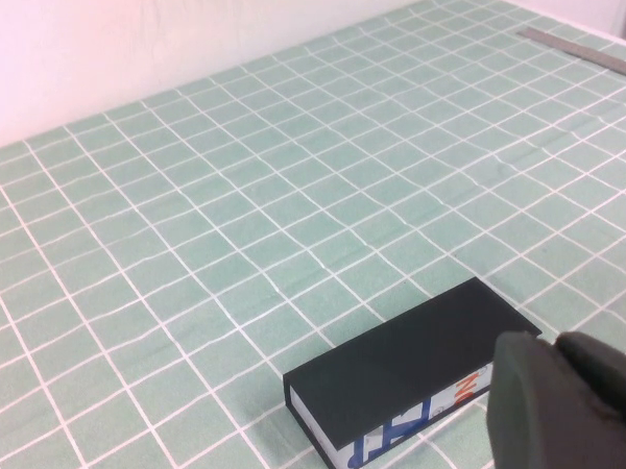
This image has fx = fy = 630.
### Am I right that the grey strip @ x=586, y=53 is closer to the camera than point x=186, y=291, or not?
No.

